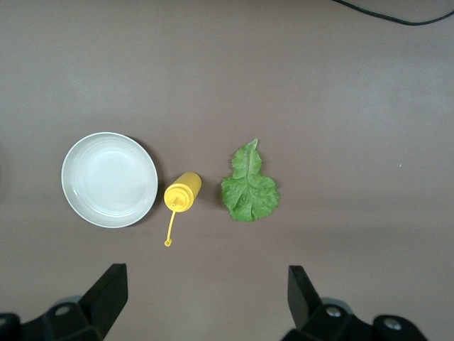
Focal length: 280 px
To start with the rightmost of the two items in the image, which should the arm pick up, the yellow squeeze bottle at [180, 195] or the green lettuce leaf?
The green lettuce leaf.
Printed on a clear overhead transparency and flipped over, which side of the green lettuce leaf would the yellow squeeze bottle at [180, 195] show up on, left or right?
Right.
